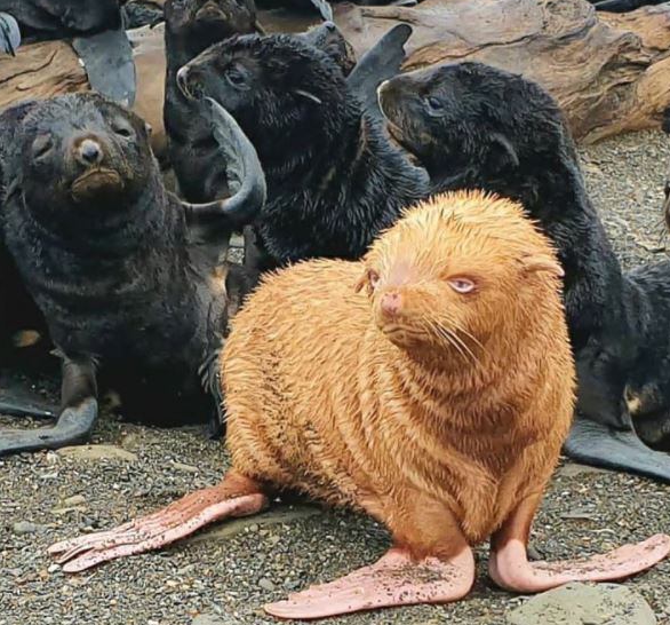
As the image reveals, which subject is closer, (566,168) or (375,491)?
(375,491)

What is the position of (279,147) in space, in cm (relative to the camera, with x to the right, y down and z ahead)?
(-20, -61, 671)

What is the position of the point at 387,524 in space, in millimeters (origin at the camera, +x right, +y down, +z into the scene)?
(128, 523, 4471)

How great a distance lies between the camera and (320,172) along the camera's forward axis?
6.66 metres

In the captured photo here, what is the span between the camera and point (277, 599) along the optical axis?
4458 mm

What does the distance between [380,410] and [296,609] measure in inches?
20.3

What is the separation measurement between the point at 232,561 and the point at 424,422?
72 centimetres

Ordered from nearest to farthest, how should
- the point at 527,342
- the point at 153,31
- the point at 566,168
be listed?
the point at 527,342, the point at 566,168, the point at 153,31

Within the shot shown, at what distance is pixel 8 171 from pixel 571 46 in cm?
381

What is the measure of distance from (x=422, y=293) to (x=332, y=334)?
790 millimetres

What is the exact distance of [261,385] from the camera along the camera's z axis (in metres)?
4.98

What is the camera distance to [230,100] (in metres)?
6.67

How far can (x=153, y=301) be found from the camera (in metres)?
6.07

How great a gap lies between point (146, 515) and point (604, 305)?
1993 millimetres

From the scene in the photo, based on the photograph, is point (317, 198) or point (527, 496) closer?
point (527, 496)

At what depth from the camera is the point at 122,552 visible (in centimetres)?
467

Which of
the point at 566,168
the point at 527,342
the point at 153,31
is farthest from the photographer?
the point at 153,31

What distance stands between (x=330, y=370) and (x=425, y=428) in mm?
428

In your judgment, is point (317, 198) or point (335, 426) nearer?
point (335, 426)

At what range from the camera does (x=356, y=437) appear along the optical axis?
4.51 m

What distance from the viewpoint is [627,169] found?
30.3 ft

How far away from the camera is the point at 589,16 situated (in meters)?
9.25

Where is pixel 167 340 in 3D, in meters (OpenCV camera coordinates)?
(-0.56, 0.09, 6.13)
